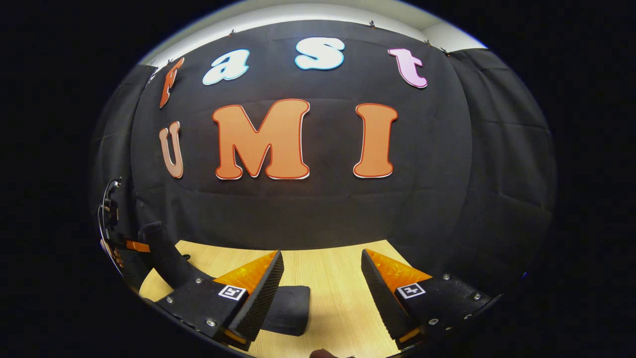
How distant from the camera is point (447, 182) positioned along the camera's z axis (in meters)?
0.571

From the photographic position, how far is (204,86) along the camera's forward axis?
0.377 meters

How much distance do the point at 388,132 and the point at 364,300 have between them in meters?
0.655

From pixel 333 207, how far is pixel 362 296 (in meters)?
0.391

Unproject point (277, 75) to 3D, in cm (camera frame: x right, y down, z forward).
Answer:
(-14.4, -41.7, 40.6)

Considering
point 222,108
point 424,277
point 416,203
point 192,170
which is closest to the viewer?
point 424,277

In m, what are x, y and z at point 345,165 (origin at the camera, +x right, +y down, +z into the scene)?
(0.088, -0.071, 0.534)

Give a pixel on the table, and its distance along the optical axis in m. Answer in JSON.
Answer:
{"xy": [328, 268], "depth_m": 0.541}

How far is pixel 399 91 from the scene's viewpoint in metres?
0.451

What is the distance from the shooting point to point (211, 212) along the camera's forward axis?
564mm

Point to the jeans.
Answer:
(292, 311)

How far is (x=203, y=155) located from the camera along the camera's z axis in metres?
0.471

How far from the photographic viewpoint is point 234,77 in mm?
386

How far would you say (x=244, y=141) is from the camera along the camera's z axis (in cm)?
46.7

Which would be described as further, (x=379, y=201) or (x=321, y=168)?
(x=379, y=201)

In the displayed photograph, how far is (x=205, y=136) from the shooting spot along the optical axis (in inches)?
17.60

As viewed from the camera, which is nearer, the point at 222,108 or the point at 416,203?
the point at 222,108

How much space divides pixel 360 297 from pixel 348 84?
80.5cm

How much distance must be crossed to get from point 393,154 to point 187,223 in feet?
3.352
